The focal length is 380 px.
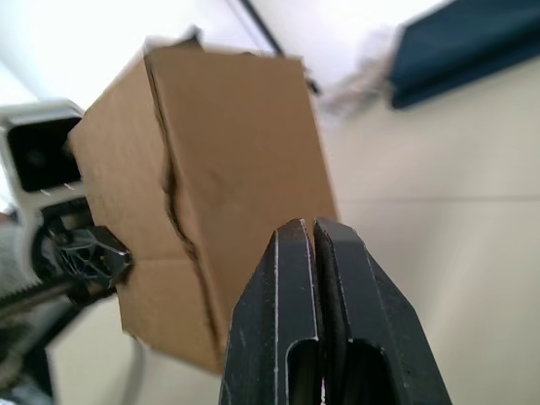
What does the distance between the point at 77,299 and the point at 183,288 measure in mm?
112

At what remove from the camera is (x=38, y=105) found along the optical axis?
0.206 m

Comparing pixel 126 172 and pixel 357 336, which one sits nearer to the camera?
pixel 357 336

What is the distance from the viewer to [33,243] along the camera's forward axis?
20.8cm

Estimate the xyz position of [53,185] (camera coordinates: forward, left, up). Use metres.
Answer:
(0.212, 0.119, 0.009)

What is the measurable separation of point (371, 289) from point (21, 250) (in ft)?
0.688

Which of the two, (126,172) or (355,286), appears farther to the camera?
(126,172)

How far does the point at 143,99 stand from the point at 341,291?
7.9cm

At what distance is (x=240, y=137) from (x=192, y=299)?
0.170 feet

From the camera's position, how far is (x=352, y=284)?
0.216 feet

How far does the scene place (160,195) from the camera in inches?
4.58

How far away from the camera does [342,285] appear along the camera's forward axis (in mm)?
65

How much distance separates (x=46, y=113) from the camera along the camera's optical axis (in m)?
0.204

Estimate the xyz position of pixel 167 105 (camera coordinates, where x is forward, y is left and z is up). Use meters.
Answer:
(0.105, 0.028, 0.026)

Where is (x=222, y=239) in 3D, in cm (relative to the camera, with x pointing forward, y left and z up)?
(11.1, 1.4, -1.1)

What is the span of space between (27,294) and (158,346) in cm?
7.7

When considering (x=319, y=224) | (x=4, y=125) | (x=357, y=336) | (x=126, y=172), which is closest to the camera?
(x=357, y=336)

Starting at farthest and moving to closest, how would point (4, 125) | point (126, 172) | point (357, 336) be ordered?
point (4, 125)
point (126, 172)
point (357, 336)

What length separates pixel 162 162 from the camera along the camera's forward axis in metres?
0.110

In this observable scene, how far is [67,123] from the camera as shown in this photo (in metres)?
0.208

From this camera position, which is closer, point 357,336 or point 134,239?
point 357,336

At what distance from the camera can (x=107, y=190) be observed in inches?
6.53

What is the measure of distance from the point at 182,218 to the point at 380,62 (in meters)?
0.617
